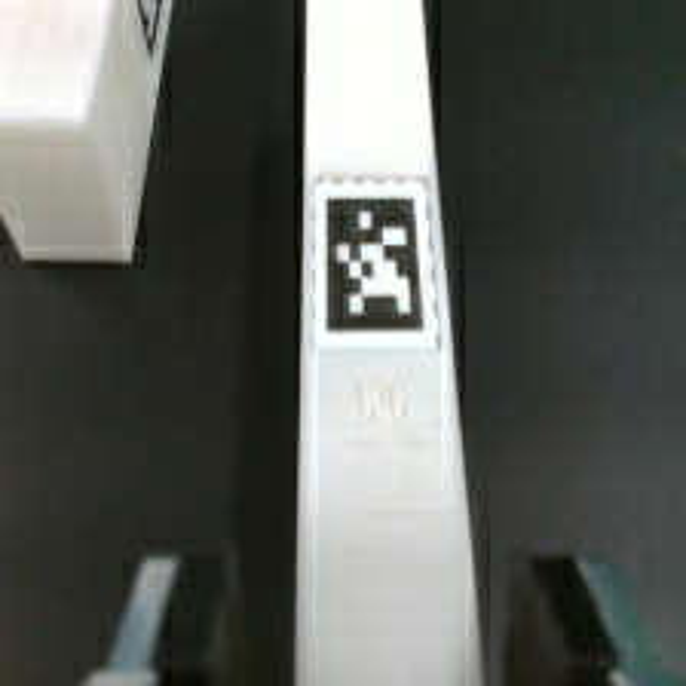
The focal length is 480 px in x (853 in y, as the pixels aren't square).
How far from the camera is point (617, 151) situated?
155 mm

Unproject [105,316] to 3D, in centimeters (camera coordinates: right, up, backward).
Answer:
(-6.5, 0.3, -13.1)

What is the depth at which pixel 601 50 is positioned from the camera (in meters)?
0.169

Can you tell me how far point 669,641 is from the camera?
0.110 meters

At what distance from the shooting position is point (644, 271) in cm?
14.1

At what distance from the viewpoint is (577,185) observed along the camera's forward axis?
0.493 ft

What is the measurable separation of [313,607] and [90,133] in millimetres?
82

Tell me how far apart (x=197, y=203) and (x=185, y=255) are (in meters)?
0.011

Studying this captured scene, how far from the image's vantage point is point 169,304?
0.434 feet

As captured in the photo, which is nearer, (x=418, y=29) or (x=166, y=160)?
(x=418, y=29)

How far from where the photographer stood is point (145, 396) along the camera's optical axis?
0.124 m

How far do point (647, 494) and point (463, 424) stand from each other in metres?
0.046

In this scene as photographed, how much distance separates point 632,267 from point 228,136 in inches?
4.85

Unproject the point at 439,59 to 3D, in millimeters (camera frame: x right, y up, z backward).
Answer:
(31, 53, -166)

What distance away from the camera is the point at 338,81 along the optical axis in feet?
0.388

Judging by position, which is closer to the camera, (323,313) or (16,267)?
(323,313)

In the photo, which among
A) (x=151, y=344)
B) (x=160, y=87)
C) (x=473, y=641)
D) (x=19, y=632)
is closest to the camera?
(x=473, y=641)

